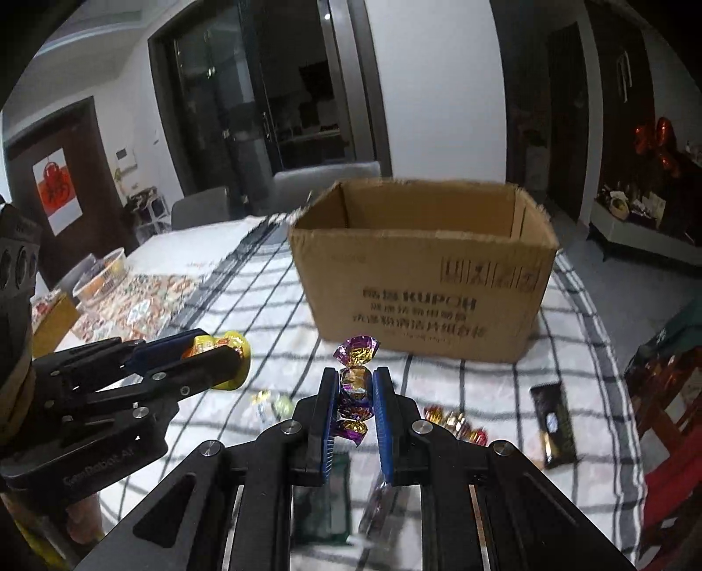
The point at (391, 241) — depth?
a: 724 mm b: 309 mm c: 202 mm d: 473 mm
c
Can you estimate how far the black bar @ (553, 426) is from the open brown cardboard box @ (421, 290)?
a: 185 mm b: 271 mm c: 127 mm
a
From the camera, how far is the black bar @ (553, 426)?
a: 183 mm b: 400 mm c: 591 mm d: 271 mm
a
Estimate depth: the point at (328, 276).
a: 100 mm b: 393 mm c: 249 mm d: 158 mm
c
What's the as-the-crow-flies distance from the pale green sweet @ (276, 402) to the point at (195, 244)?
a: 668 mm b: 426 mm
a
Determine whether the yellow packet @ (236, 347) or the pale green sweet @ (276, 402) is closer to the camera.
a: the pale green sweet b: the yellow packet
b
What depth does the camera see the point at (496, 228) at?
a: 630 mm b: 299 mm c: 142 mm
b
